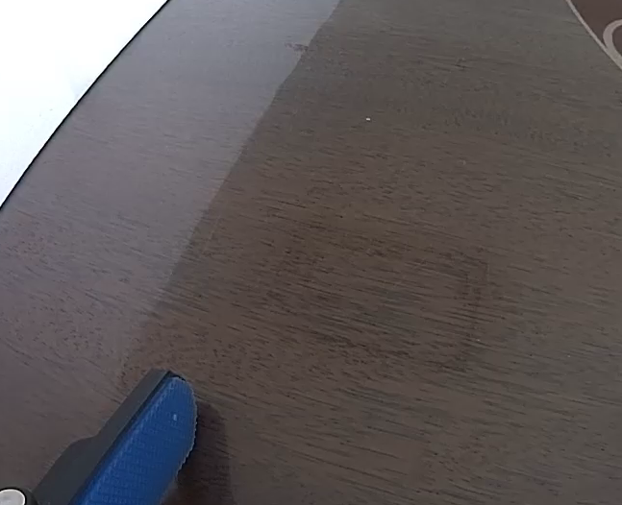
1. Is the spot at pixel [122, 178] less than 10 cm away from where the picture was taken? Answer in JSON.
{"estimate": false}
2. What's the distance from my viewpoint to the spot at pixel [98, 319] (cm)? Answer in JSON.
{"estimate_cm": 14.5}
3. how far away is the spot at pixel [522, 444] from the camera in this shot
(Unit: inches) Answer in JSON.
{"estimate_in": 4.3}
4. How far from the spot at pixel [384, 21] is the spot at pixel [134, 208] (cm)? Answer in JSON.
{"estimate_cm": 10.3}
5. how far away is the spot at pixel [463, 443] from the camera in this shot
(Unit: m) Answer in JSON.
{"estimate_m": 0.113}
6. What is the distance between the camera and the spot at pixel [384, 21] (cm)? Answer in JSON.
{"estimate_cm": 19.0}
